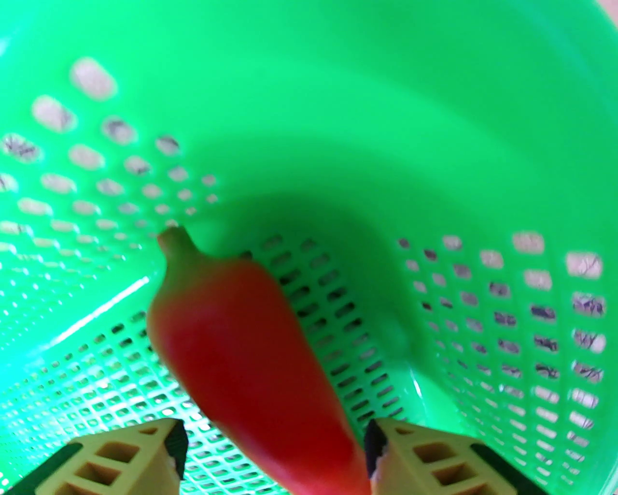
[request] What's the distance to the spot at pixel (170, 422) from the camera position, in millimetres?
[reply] 79 millimetres
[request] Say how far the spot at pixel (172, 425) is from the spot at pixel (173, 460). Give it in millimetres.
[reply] 11 millimetres
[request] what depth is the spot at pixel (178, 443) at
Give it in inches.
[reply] 3.1 inches
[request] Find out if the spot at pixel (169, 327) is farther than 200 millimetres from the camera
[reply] nope
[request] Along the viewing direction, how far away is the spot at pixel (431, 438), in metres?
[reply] 0.065 metres
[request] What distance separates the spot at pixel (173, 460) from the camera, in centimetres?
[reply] 7.4 centimetres
